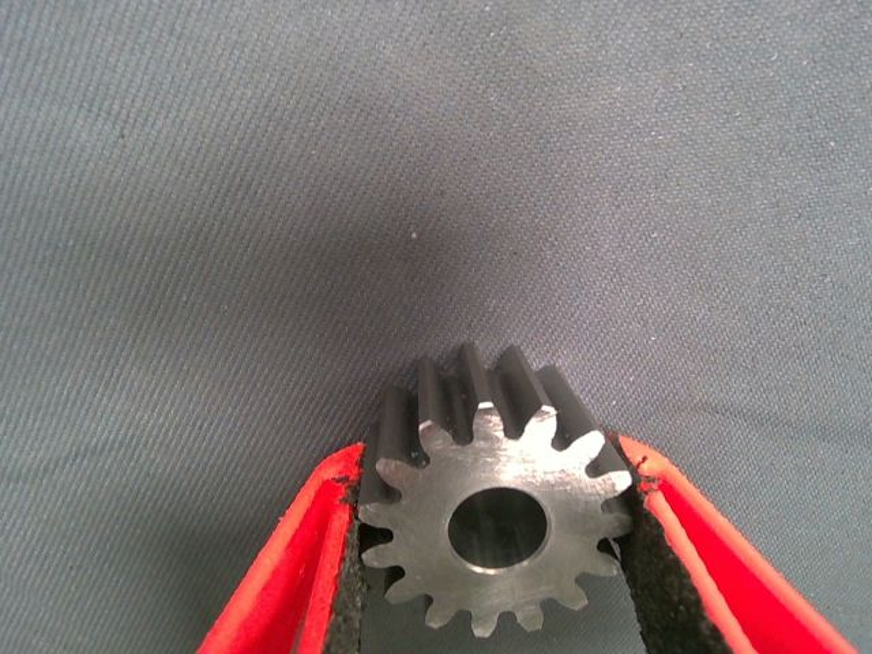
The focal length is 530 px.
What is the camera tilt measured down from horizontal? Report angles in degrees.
72 deg

